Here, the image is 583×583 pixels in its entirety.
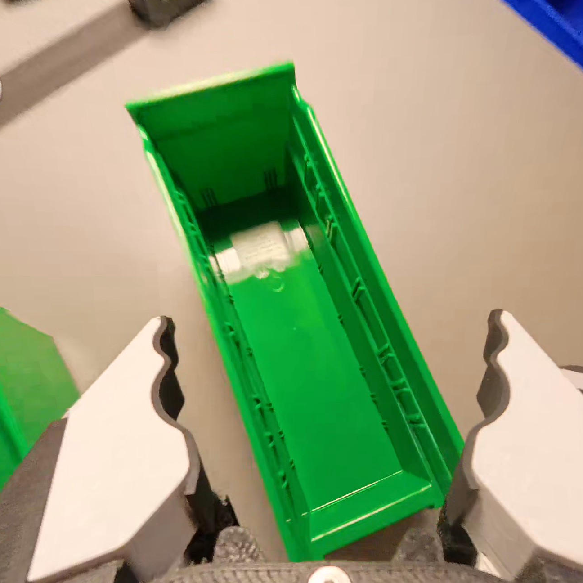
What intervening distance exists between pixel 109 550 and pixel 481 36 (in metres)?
0.513

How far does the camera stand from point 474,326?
0.297m

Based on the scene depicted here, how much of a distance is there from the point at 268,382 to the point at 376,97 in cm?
29.2

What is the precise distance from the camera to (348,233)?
0.230m

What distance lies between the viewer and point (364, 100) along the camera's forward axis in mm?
376

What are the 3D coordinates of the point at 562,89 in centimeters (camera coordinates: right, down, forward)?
(27.9, -20.2, 38.0)

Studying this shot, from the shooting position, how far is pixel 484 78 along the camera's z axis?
1.262ft

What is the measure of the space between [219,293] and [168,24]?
302 millimetres

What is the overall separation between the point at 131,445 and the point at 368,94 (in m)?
0.389

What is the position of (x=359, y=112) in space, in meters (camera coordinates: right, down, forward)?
(0.068, -0.165, 0.371)

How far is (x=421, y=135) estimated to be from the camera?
362mm

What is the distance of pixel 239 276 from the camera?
315 mm

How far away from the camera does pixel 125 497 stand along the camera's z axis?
0.213 feet

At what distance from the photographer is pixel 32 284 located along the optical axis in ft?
1.035

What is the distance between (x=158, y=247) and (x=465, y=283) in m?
0.266

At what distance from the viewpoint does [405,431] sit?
0.749 feet

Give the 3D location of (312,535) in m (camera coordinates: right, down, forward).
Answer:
(0.014, 0.154, 0.206)
